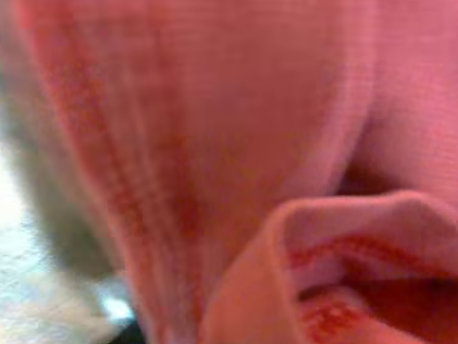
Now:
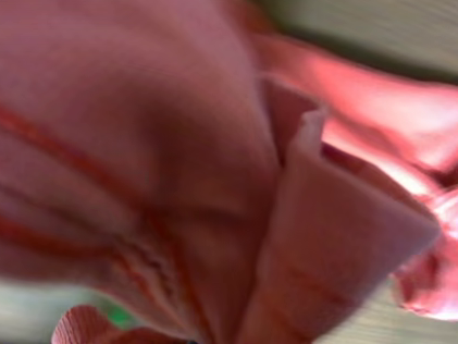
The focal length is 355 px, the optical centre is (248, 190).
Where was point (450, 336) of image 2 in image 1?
out of view
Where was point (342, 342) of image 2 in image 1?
out of view
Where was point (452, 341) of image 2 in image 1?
out of view
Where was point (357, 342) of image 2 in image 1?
out of view
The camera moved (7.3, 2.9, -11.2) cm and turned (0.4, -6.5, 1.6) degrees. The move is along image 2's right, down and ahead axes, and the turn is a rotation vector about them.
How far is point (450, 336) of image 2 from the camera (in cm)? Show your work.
Match in image 1: out of view, so can't triangulate
Depth ≈ 31.5 cm
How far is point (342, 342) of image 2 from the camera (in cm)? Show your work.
Match in image 1: out of view, so can't triangulate
Depth ≈ 30.2 cm
